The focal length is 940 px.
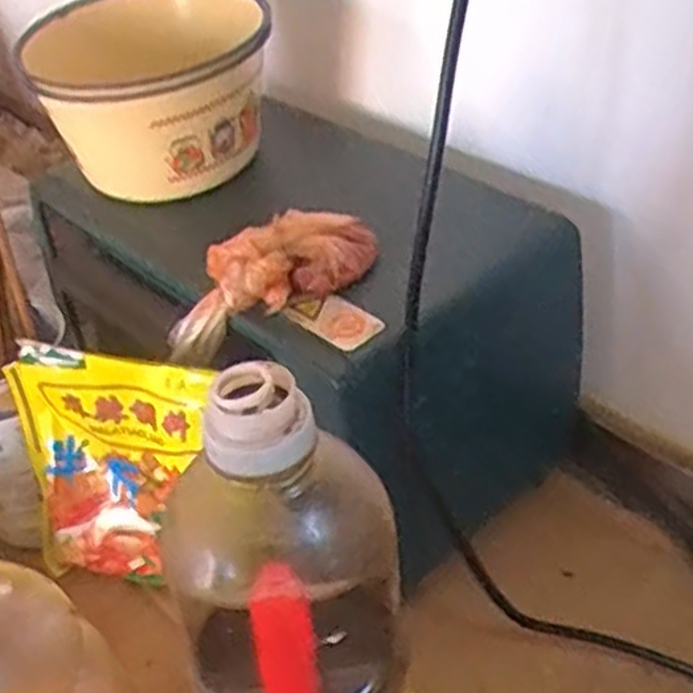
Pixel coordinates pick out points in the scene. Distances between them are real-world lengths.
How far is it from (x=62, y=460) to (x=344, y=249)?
23.5 cm

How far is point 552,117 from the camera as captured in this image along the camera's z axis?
0.58 m

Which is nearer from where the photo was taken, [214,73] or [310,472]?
[310,472]

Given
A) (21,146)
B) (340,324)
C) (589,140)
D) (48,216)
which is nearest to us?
(340,324)

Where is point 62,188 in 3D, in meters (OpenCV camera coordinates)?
(-0.195, -0.109, 0.643)

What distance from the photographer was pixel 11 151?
855mm

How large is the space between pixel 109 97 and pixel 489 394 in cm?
28.4

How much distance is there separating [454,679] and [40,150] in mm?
603

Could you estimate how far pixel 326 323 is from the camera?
0.51 m

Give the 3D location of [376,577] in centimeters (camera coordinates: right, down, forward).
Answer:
(1.0, 7.6, 30.9)

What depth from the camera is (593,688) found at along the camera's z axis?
22.20 inches

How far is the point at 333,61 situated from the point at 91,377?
296 mm

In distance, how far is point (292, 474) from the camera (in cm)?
29.0

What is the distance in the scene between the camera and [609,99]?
55.0cm

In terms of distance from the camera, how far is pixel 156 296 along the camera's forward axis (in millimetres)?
725

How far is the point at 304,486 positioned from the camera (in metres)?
0.29

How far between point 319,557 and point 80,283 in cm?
42.6

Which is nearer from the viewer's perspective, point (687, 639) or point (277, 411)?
point (277, 411)

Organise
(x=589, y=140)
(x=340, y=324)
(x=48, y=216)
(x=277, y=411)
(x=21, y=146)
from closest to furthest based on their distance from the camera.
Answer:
(x=277, y=411) → (x=340, y=324) → (x=589, y=140) → (x=48, y=216) → (x=21, y=146)

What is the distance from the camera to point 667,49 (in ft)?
1.70

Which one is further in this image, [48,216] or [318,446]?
[48,216]

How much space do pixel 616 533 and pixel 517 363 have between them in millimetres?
160

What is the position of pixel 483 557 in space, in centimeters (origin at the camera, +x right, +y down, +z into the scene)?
(9.0, 14.0, 62.2)
